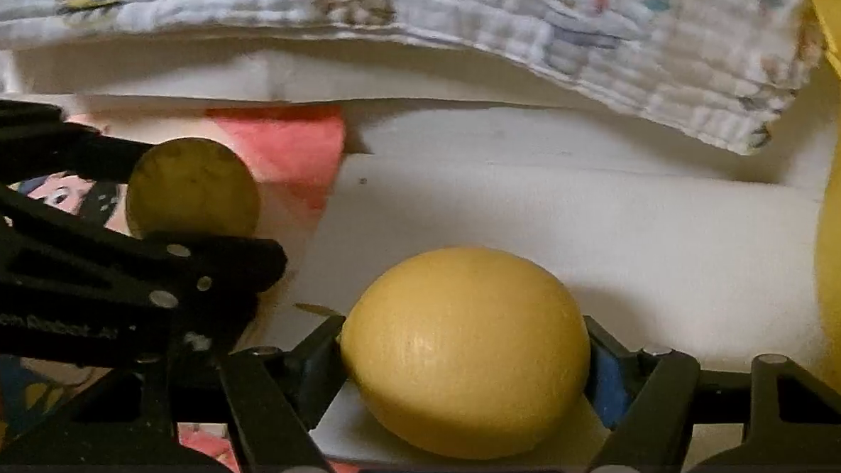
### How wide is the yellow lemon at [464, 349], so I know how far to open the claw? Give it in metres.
0.051

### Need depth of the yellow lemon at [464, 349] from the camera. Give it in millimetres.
103

